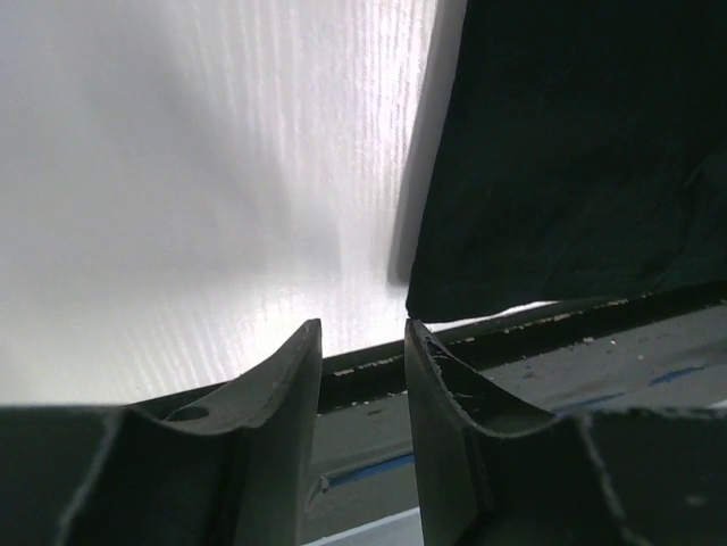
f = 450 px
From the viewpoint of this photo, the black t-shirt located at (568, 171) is 18.0 cm away.
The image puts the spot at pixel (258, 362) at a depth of 19.0 cm.
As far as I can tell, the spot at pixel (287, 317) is 18.3 cm from the camera.
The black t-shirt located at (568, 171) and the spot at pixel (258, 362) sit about 15.2 cm from each other.
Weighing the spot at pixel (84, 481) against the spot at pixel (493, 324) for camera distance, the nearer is the spot at pixel (84, 481).
